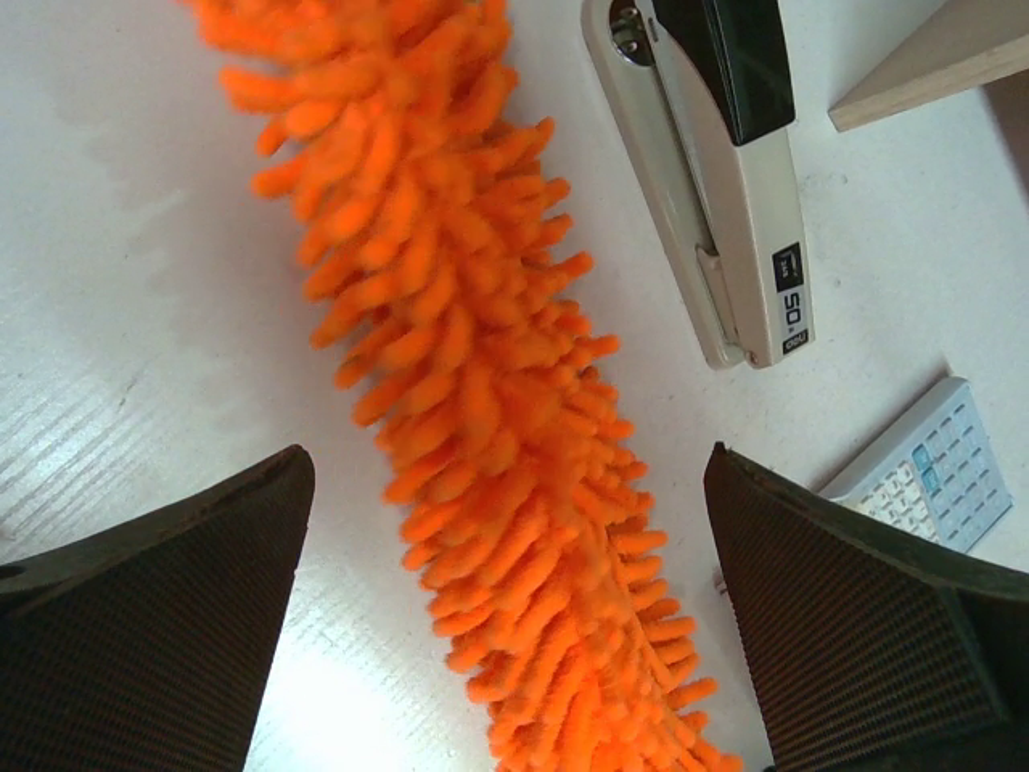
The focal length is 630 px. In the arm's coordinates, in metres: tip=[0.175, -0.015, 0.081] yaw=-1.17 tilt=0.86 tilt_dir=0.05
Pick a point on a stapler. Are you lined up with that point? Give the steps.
Stapler: pixel (695, 71)
Spot straight below the gripper: (461, 437)
Gap right in the picture ≈ 0.077 m
Gap up in the picture ≈ 0.112 m
Picture right, in the arm's axes = (cos(yaw), sin(yaw)) = (cos(-1.17), sin(-1.17)) = (0.390, -0.921)
Picture up, in the arm's axes = (-sin(yaw), cos(yaw)) = (0.921, 0.390)
Move = gap right × picture right + gap up × picture up = 0.077 × (0.390, -0.921) + 0.112 × (0.921, 0.390) = (0.133, -0.027) m
Target = tip + move = (0.175, -0.015) + (0.133, -0.027) = (0.308, -0.042) m
Length of the move = √(0.133² + (-0.027)²) = 0.136 m
Lined up (within 0.02 m)? 0.136 ≥ 0.02, so no
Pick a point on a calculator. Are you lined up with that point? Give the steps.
Calculator: pixel (926, 478)
Spot straight below the gripper: (461, 437)
Gap right in the picture ≈ 0.230 m
Gap up in the picture ≈ -0.038 m
Picture right, in the arm's axes = (cos(yaw), sin(yaw)) = (cos(-1.17), sin(-1.17)) = (0.390, -0.921)
Picture up, in the arm's axes = (-sin(yaw), cos(yaw)) = (0.921, 0.390)
Move = gap right × picture right + gap up × picture up = 0.230 × (0.390, -0.921) + (-0.038) × (0.921, 0.390) = (0.055, -0.227) m
Target = tip + move = (0.175, -0.015) + (0.055, -0.227) = (0.230, -0.242) m
Length of the move = √(0.055² + (-0.227)²) = 0.234 m
Lined up (within 0.02 m)? 0.234 ≥ 0.02, so no
